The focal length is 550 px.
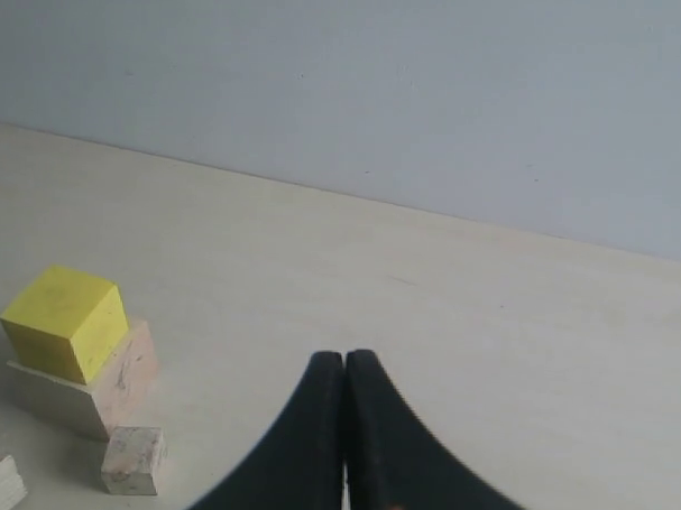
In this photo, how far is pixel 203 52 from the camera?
680 mm

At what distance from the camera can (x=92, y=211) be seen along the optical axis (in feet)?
2.32

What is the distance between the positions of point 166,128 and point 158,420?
43.0 centimetres

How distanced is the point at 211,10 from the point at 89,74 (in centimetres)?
22.0

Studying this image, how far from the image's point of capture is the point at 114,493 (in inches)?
18.07

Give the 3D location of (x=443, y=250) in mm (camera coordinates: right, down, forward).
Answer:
(131, -6, 702)

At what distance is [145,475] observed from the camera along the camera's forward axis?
1.442 ft

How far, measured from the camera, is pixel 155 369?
0.54m

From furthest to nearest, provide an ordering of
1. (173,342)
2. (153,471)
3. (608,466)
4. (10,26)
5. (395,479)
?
(10,26) > (173,342) > (608,466) > (153,471) > (395,479)

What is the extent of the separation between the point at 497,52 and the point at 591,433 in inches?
15.59

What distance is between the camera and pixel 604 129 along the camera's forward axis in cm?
62.2

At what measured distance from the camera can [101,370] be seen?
1.485 feet

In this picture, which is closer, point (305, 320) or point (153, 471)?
point (153, 471)

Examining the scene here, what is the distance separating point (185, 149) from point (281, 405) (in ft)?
1.40

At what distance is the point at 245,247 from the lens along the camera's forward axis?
680 mm

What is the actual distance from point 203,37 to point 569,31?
0.41 m

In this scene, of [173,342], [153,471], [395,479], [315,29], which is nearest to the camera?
[395,479]

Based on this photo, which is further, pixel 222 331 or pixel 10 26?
pixel 10 26

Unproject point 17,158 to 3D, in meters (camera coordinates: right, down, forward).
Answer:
(-0.453, -0.135, 0.775)

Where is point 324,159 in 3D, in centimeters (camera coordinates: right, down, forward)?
(-2.1, -12.9, 74.3)

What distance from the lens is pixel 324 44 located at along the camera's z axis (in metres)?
0.64

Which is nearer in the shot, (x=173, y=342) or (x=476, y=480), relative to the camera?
(x=476, y=480)

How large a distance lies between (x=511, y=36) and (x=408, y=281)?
0.29 metres
